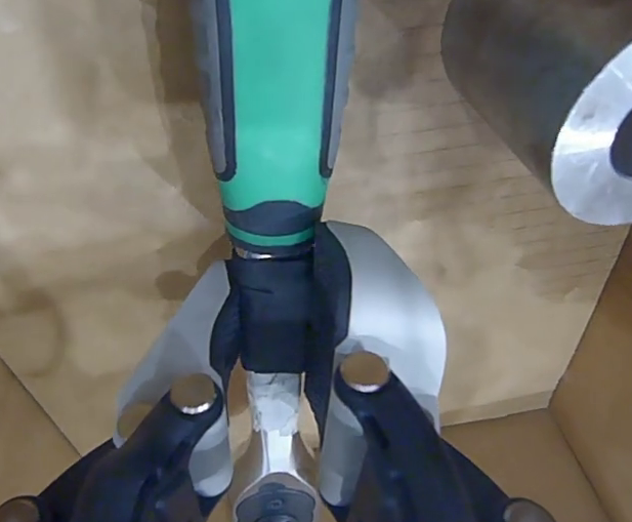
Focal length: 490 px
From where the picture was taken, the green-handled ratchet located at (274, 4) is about 0.076 m away.
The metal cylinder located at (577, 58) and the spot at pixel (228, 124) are 0.060 m apart.
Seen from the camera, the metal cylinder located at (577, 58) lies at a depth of 0.080 m.
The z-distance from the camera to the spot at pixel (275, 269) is 0.108 m.
